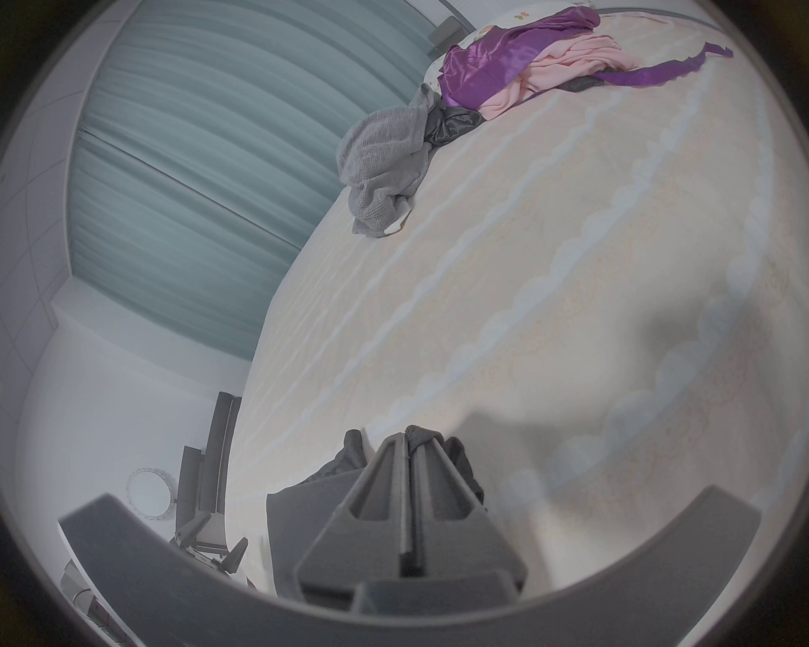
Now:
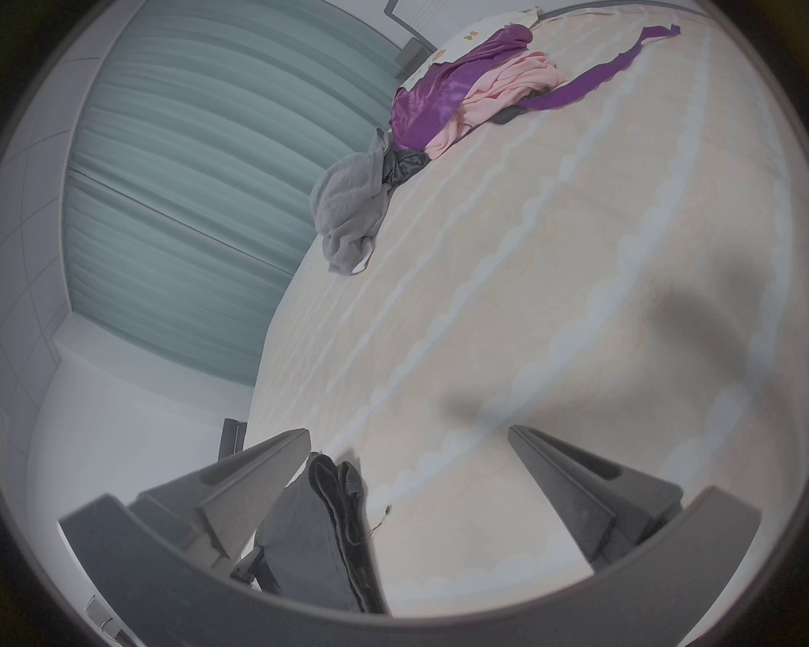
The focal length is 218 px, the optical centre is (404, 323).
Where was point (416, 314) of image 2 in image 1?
[492, 276]
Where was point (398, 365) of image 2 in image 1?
[467, 343]
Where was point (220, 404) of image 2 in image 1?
[215, 377]
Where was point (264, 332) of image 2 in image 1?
[266, 306]
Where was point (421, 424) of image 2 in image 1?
[512, 429]
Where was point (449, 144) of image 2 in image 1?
[509, 105]
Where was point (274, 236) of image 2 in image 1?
[285, 207]
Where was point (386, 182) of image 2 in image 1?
[427, 141]
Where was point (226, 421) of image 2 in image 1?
[221, 394]
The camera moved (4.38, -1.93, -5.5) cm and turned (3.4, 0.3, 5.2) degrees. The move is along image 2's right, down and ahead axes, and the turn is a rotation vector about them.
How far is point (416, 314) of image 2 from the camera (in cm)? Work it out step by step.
In image 1: (492, 276)
Lens distortion: small
With the camera's turn undone = (492, 276) rotated by (-3.4, -0.3, -5.2) degrees = (486, 282)
Shift in x = 486 - 416 = 70 px
Pixels from centre = 486 - 404 = 82 px
Depth = (focal length × move right - pixels from centre × move ahead) / shift = (218 × 4.38 - 82 × (-5.5)) / 70 = (954.84 - (-451)) / 70 = 1405.84 / 70 = 20.1 cm
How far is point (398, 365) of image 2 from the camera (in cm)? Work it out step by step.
In image 1: (467, 343)
Lens distortion: small
With the camera's turn undone = (467, 343) rotated by (-3.4, -0.3, -5.2) degrees = (468, 350)
Shift in x = 468 - 398 = 70 px
Pixels from centre = 468 - 404 = 64 px
Depth = (focal length × move right - pixels from centre × move ahead) / shift = (218 × 4.38 - 64 × (-5.5)) / 70 = (954.84 - (-352)) / 70 = 1306.84 / 70 = 18.7 cm
